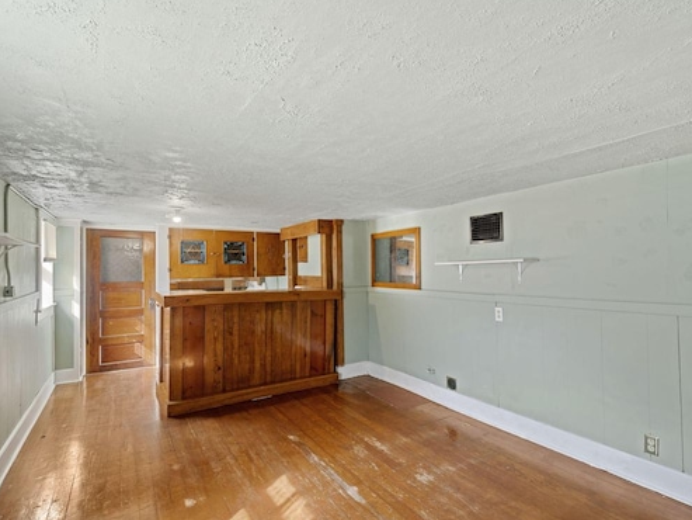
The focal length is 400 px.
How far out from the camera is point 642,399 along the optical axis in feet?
7.92

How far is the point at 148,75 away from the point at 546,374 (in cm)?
314

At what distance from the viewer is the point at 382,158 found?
7.74 feet

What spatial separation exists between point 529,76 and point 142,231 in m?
5.61

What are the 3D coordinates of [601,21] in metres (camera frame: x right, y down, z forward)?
(0.69, -0.64, 1.03)

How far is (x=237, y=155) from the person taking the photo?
2.29 metres

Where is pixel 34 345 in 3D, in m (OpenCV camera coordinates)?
(-2.96, 0.82, 3.95)

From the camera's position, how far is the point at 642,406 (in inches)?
94.9

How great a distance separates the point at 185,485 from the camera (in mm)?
2612

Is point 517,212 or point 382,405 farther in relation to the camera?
point 382,405

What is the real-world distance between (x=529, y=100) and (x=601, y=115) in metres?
0.41

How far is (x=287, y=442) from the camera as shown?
10.6ft

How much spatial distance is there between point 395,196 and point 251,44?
2.40 metres

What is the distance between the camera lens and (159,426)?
3649mm

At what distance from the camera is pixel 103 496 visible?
8.23ft

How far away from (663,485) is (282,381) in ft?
11.6

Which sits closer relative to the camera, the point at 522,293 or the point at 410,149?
the point at 410,149

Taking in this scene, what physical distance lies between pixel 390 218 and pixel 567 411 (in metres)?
2.77

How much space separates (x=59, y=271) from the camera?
16.5 ft

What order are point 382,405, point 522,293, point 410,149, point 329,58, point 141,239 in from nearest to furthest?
point 329,58, point 410,149, point 522,293, point 382,405, point 141,239

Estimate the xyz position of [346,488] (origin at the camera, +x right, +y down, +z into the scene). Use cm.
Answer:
(1, 146, 250)

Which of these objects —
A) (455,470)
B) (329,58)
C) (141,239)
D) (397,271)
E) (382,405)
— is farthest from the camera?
(141,239)
